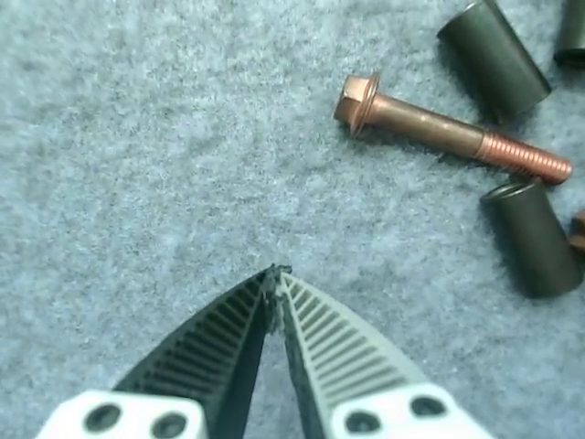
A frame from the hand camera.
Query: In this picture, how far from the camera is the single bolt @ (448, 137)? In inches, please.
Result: 5.2
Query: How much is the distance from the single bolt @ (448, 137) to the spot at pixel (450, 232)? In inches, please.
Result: 1.3
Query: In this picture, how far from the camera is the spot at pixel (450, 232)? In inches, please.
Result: 5.5
